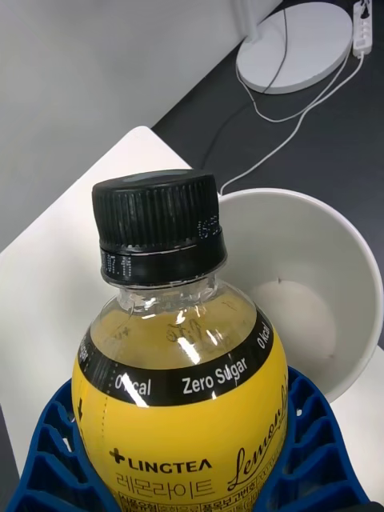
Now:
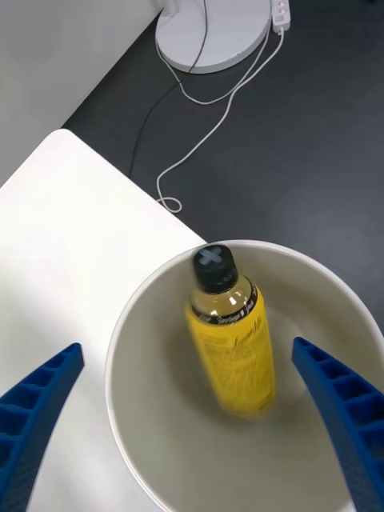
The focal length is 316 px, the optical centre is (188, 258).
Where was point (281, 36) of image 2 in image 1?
[360, 59]
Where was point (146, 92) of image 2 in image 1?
[221, 109]
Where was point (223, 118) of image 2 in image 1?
[292, 134]
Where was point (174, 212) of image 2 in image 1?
hidden
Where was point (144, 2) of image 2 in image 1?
[229, 31]
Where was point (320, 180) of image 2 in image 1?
out of view
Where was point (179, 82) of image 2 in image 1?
[253, 101]
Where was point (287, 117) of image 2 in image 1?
[358, 136]
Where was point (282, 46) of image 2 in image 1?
[361, 68]
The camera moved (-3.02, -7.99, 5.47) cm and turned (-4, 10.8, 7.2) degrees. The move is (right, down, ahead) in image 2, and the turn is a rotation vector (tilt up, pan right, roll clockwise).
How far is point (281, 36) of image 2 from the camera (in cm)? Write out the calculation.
Same point in image 1: (360, 59)
Lens distortion: too large to triangulate
Depth ≈ 142.4 cm
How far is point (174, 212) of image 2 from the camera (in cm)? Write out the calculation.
Same point in image 1: hidden, so can't triangulate
Depth ≈ 130.7 cm
